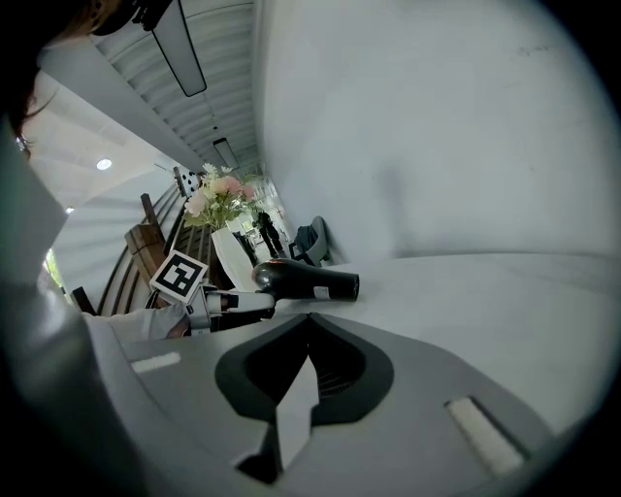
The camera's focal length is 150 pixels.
1. What gripper opening do I need for the dryer in millimetres? Just the number.
62
2. At what distance from the camera does the dryer appear in millimetres? Just the number.
249
